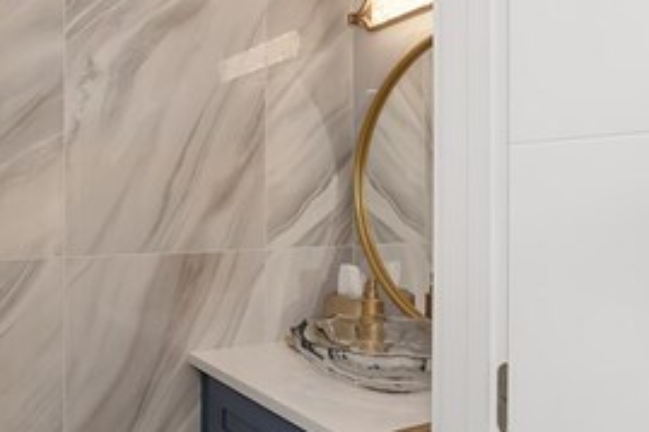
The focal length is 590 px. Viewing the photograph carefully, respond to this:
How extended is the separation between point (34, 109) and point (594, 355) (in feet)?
4.09

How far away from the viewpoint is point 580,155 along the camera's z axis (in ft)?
2.41

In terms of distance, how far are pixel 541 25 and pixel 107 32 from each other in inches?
43.3

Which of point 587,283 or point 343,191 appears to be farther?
point 343,191

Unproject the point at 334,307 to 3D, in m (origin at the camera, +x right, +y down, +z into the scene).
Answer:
(0.00, 0.27, 1.81)

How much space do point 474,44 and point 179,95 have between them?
95 centimetres

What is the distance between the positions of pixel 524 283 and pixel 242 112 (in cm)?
109

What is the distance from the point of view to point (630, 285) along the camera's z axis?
698 millimetres

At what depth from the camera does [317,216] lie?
1.85 m

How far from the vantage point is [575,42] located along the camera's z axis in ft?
2.42

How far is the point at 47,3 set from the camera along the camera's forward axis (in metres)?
1.37

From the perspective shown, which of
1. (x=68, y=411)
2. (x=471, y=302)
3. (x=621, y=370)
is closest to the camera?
(x=621, y=370)

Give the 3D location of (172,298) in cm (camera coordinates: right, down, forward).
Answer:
(-43, 22, 157)

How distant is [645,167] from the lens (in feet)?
2.25

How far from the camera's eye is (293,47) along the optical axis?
70.9 inches

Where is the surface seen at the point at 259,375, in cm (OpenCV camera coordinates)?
(-17, 39, 146)

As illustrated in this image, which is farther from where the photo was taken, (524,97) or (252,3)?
(252,3)

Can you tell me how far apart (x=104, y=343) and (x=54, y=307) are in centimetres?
17

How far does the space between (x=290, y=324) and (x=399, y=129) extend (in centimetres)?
64

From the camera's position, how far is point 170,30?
5.14ft

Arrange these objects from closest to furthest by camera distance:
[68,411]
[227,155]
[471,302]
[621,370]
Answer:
[621,370] < [471,302] < [68,411] < [227,155]

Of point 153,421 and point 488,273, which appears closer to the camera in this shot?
point 488,273

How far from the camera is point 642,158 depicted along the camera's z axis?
688 millimetres
